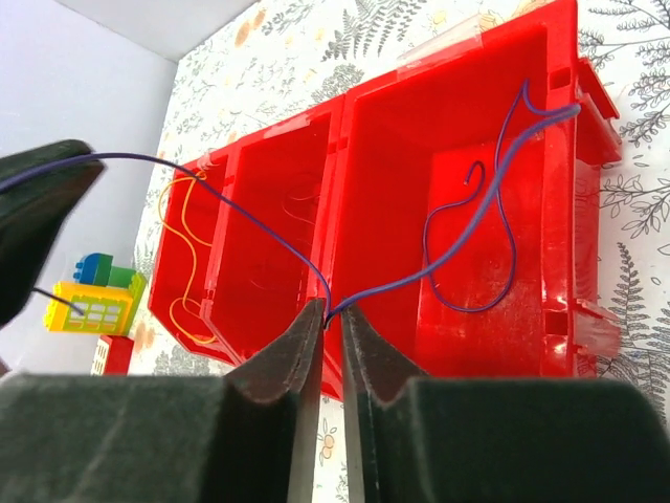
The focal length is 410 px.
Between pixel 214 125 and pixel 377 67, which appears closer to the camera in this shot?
pixel 377 67

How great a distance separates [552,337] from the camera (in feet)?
0.444

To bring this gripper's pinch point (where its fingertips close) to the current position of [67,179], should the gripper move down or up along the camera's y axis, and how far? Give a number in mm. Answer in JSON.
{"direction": "up", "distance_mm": 45}

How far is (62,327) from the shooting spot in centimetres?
56.8

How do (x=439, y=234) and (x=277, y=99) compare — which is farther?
(x=277, y=99)

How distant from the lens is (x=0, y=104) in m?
0.598

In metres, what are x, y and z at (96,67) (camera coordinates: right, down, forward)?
(-0.395, -0.311, 0.673)

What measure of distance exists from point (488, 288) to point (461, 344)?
0.035m

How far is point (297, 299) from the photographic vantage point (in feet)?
1.142

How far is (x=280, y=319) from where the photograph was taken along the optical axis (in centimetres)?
33.6

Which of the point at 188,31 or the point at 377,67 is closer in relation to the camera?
the point at 377,67

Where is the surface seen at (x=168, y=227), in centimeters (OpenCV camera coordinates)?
(-16.0, -2.7, 39.2)

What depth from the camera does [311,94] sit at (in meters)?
0.404

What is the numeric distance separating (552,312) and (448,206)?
0.133 m

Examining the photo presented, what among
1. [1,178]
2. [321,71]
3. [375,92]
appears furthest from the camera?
[321,71]

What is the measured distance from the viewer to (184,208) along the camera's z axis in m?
0.398

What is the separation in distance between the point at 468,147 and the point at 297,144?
0.112 meters

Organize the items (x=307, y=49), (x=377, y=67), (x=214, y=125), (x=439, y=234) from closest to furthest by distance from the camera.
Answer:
(x=439, y=234) → (x=377, y=67) → (x=307, y=49) → (x=214, y=125)

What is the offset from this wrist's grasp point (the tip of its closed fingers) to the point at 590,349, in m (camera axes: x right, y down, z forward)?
(0.096, 0.015, 0.002)

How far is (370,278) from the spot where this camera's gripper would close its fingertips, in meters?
0.085

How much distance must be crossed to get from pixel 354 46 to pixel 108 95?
51.9 centimetres

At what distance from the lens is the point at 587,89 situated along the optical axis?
16.2 cm

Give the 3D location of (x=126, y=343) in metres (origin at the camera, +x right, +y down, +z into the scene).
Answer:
(-0.308, 0.128, 0.601)

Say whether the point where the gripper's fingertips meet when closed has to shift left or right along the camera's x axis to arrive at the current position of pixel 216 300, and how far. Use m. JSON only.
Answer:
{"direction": "left", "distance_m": 0.085}

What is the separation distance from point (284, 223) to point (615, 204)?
0.229 metres

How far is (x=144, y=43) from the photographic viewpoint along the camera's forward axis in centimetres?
70.4

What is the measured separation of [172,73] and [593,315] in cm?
80.9
